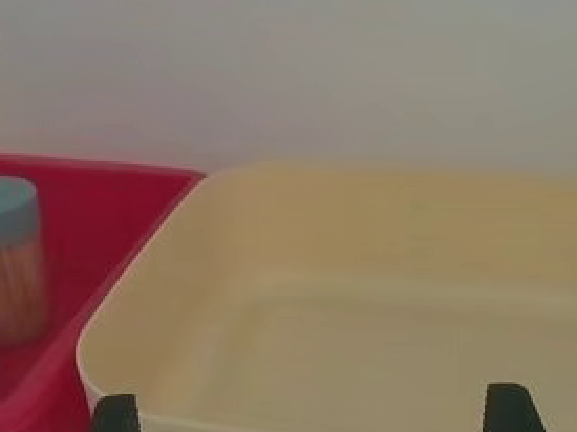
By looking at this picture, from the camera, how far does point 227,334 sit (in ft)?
1.508

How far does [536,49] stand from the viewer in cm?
48.2

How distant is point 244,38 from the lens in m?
0.514

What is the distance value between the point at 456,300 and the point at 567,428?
118mm

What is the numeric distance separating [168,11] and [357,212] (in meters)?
0.172

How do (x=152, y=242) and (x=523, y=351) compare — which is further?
(x=523, y=351)

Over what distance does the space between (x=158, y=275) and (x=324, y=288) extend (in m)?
0.136

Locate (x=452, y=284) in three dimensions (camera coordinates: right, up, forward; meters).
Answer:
(0.098, -0.041, 0.498)

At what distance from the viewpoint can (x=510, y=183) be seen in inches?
18.65

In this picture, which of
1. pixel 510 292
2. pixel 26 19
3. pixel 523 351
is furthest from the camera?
pixel 26 19

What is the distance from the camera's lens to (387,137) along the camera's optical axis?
0.521 metres

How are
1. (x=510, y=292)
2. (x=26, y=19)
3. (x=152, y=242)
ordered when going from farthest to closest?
(x=26, y=19) → (x=510, y=292) → (x=152, y=242)

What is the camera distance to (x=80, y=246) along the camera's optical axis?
0.520 m

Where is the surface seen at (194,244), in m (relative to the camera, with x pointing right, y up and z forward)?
(-0.051, -0.015, 0.449)

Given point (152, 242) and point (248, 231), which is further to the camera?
point (248, 231)

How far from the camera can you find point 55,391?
0.305m

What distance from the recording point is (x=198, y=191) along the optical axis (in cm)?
45.4

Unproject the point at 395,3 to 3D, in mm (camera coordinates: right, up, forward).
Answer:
(62, 124, 487)

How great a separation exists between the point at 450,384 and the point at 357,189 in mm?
130

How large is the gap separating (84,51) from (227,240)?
0.537 feet

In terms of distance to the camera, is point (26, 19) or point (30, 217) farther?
point (26, 19)

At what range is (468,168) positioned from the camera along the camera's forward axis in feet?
1.695

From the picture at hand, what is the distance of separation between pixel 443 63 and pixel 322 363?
0.193 m
